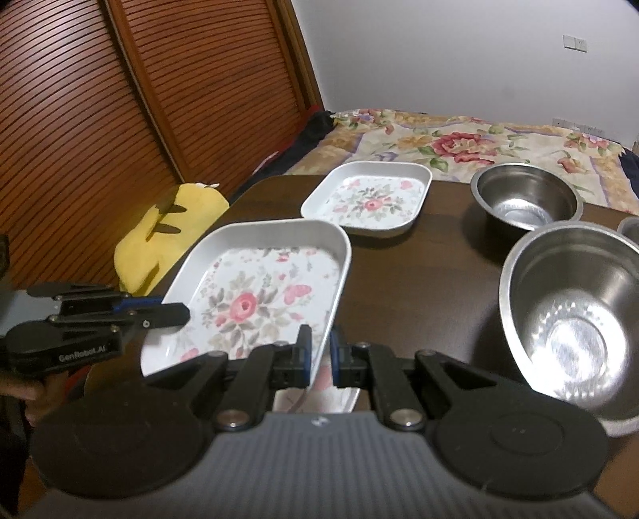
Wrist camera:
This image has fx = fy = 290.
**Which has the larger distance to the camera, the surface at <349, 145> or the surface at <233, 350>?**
The surface at <349, 145>

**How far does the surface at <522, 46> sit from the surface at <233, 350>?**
203.9 cm

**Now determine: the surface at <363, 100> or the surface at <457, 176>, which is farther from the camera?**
The surface at <363, 100>

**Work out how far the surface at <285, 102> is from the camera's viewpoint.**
111.0 cm

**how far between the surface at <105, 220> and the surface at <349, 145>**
89.0 cm

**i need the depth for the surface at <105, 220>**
63.3 cm

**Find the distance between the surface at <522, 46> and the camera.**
108.5 cm

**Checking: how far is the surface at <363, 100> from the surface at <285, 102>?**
107.7 cm

